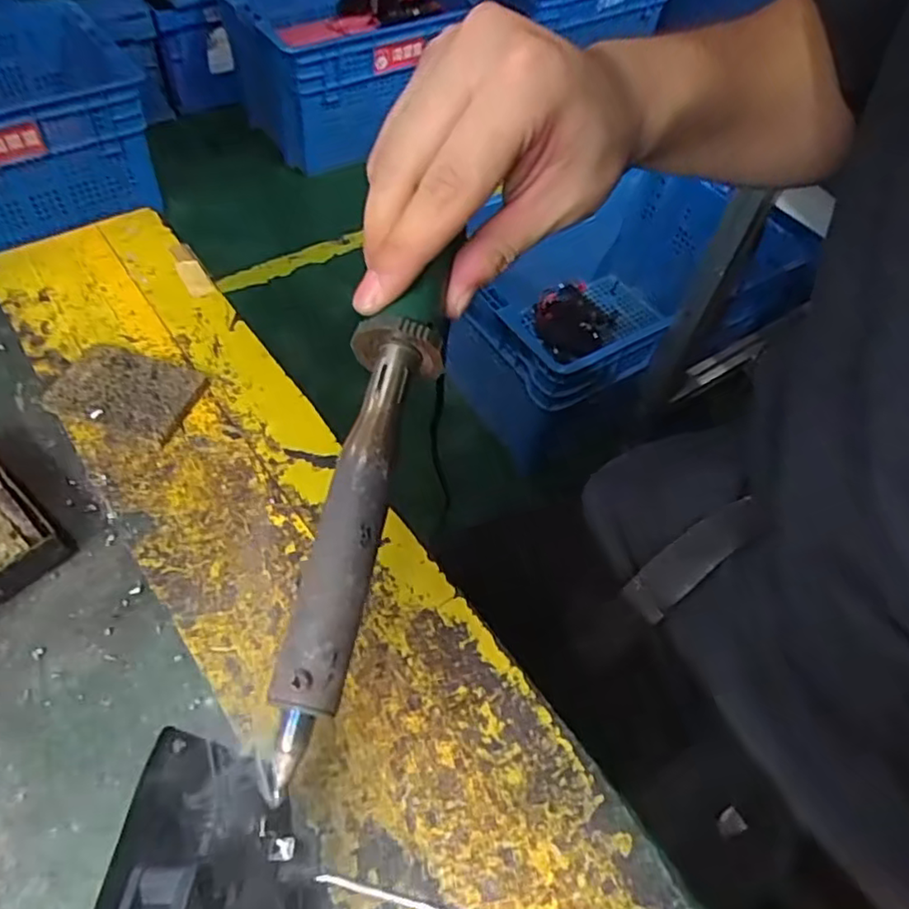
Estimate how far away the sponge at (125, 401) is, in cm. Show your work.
Edge pixels: (56, 377), (190, 413)
Actual size ~ 6.1 cm
Size in the image = sqrt((190 - 56)**2 + (413 - 377)**2) = 139 px
Focal length ~ 660 px
Distance from the camera = focal length * actual size / size in the image = 660 * 6.1 / 139 = 29.0 cm
